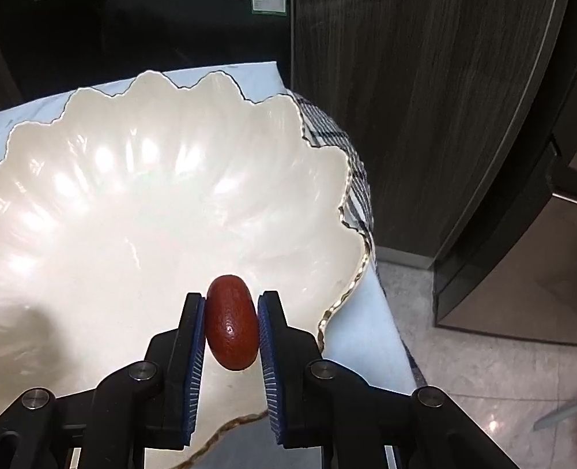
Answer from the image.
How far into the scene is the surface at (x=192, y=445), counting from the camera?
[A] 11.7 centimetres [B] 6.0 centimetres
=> [A] 11.7 centimetres
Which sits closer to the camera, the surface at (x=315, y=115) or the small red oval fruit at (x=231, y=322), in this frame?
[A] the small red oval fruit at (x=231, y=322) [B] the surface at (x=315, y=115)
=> [A] the small red oval fruit at (x=231, y=322)
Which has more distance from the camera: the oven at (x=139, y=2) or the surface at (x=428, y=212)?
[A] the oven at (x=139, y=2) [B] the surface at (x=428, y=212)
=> [B] the surface at (x=428, y=212)
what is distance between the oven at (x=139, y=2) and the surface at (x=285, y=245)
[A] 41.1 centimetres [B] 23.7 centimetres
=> [A] 41.1 centimetres
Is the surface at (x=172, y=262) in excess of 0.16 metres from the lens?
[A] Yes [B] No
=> [A] Yes
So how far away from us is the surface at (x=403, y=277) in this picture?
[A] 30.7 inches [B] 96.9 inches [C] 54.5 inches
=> [A] 30.7 inches
